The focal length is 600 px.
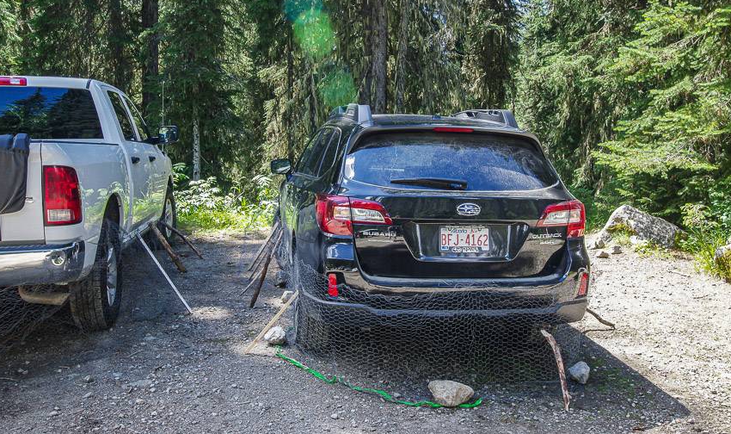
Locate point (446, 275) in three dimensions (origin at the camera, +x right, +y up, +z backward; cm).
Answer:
(53, -38, -395)

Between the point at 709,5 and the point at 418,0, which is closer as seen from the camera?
the point at 709,5

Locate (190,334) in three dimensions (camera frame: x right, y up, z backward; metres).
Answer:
(-1.56, -1.04, -5.35)

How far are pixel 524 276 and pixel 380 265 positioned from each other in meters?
0.98

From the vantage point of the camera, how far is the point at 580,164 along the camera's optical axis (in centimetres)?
1955

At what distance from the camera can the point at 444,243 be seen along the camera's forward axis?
3970 millimetres

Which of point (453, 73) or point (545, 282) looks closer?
point (545, 282)

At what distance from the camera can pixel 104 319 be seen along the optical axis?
510 centimetres

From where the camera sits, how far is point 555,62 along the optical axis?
17.1 meters

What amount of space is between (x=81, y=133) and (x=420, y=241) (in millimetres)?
3597

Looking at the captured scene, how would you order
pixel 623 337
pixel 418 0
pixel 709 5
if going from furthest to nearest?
pixel 418 0 → pixel 709 5 → pixel 623 337

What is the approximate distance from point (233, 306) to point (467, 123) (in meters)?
3.22

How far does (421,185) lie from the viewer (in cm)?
405

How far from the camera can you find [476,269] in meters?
3.97

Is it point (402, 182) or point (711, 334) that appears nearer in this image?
point (402, 182)

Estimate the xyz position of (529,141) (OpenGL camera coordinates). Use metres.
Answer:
(1.21, 0.56, -4.44)

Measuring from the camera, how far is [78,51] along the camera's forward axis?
59.8ft

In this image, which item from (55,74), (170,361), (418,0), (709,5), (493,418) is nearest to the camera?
(493,418)

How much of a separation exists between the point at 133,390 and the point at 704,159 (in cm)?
851

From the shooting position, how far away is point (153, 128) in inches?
665

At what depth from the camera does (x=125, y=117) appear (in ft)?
21.9

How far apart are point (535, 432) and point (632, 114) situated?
38.3ft

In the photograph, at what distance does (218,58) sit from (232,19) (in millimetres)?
2970
